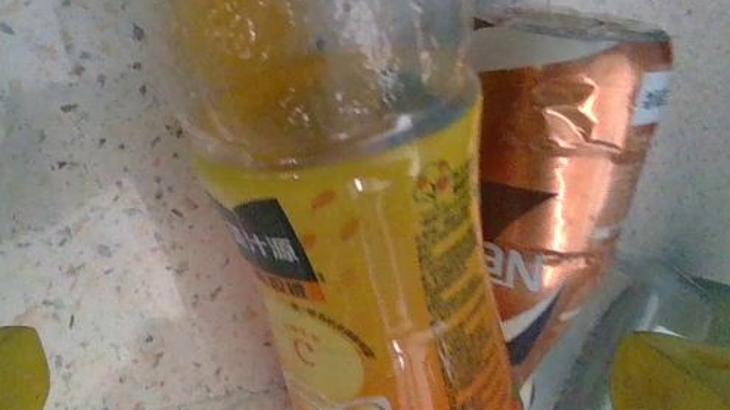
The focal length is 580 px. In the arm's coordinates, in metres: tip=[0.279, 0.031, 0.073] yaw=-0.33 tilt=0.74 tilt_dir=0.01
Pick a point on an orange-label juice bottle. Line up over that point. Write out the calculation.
Orange-label juice bottle: at (334, 236)
Where the gripper would land: (159, 241)
Error right in the image ≈ 0.011 m
Error up in the image ≈ 0.015 m
Image right, in the arm's axes = (cos(yaw), sin(yaw)) = (cos(-0.33), sin(-0.33)) = (0.946, -0.324)
Image up, in the arm's axes = (-sin(yaw), cos(yaw)) = (0.324, 0.946)
Move = error right × image right + error up × image up = 0.011 × (0.946, -0.324) + 0.015 × (0.324, 0.946) = (0.015, 0.011) m
Goal = tip + move = (0.279, 0.031) + (0.015, 0.011) = (0.294, 0.042) m
Length of the move = √(0.015² + 0.011²) = 0.019 m
Lined up before the move (within 0.02 m)? 0.019 < 0.02, so yes
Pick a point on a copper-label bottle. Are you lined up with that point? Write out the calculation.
Copper-label bottle: at (568, 180)
Where the gripper would land: (159, 241)
Error right in the image ≈ 0.093 m
Error up in the image ≈ 0.011 m
Image right, in the arm's axes = (cos(yaw), sin(yaw)) = (cos(-0.33), sin(-0.33)) = (0.946, -0.324)
Image up, in the arm's axes = (-sin(yaw), cos(yaw)) = (0.324, 0.946)
Move = error right × image right + error up × image up = 0.093 × (0.946, -0.324) + 0.011 × (0.324, 0.946) = (0.092, -0.020) m
Goal = tip + move = (0.279, 0.031) + (0.092, -0.020) = (0.371, 0.011) m
Length of the move = √(0.092² + (-0.020)²) = 0.094 m
Lined up (within 0.02 m)? 0.094 ≥ 0.02, so no
